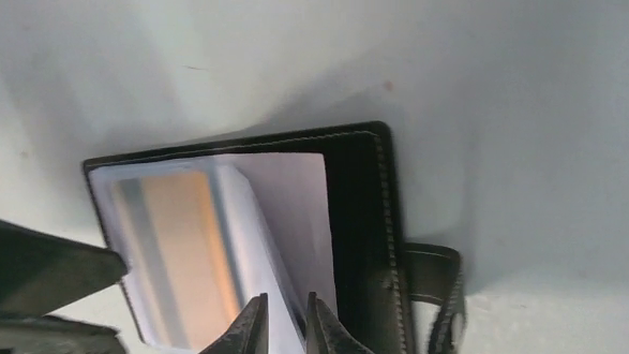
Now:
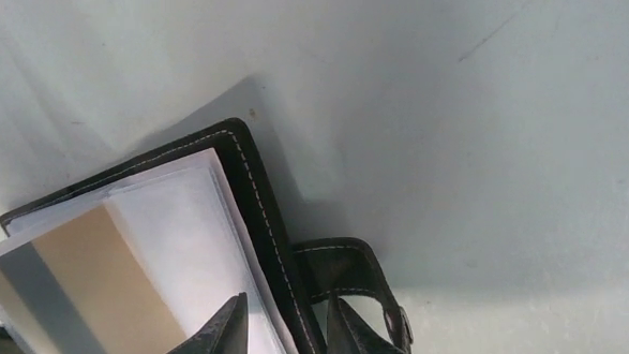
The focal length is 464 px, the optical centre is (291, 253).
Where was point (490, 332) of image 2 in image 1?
[587, 348]
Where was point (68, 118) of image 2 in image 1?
[185, 64]
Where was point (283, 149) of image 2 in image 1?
[411, 128]
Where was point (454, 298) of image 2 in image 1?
[557, 308]
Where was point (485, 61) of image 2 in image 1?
out of view
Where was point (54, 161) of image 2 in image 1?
[157, 106]
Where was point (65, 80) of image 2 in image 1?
[194, 26]
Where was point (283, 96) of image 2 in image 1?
[427, 73]
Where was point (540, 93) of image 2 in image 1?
out of view
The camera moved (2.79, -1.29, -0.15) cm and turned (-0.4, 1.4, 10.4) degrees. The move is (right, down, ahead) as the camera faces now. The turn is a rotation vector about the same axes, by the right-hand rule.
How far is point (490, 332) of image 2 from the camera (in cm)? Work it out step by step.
Match in image 1: (587, 348)
Lens distortion: small
Without the rotation = (587, 348) rotated by (0.4, -1.4, -10.4) degrees = (583, 290)
Shift in x = 583 − 490 = 93 px
Pixels from centre = 583 − 291 = 292 px
Depth = (focal length × move right − pixels from centre × move ahead) ÷ shift = (464 × 2.79 − 292 × (-0.15)) ÷ 93 = (1294.56 − (-43.8)) ÷ 93 = 1338.36 ÷ 93 = 14.4 cm
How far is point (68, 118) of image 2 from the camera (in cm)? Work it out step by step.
Match in image 1: (185, 64)
Lens distortion: small
Without the rotation = (185, 64) rotated by (0.4, -1.4, -10.4) degrees = (140, 82)
Shift in x = 140 − 68 = 72 px
Pixels from centre = 140 − 291 = -151 px
Depth = (focal length × move right − pixels from centre × move ahead) ÷ shift = (464 × 2.79 − (-151) × (-0.15)) ÷ 72 = (1294.56 − 22.65) ÷ 72 = 1271.91 ÷ 72 = 17.7 cm
